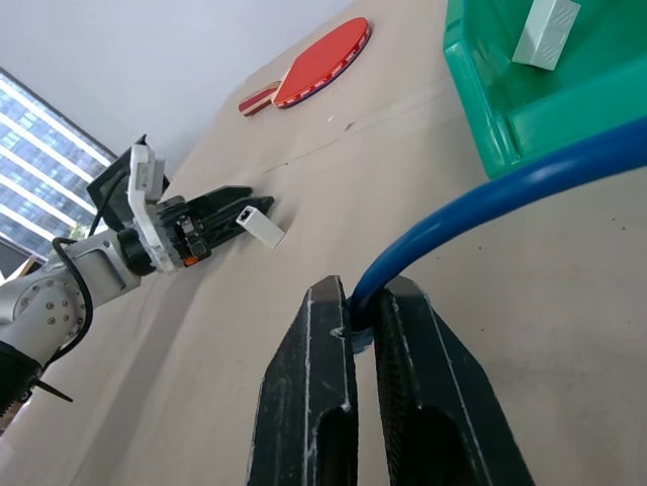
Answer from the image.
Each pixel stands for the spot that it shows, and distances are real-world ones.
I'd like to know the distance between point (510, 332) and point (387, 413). Roughly 10.9 centimeters
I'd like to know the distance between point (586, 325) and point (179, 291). Roughly 35.7 centimeters
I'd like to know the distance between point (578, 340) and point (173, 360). Roughly 28.8 centimeters
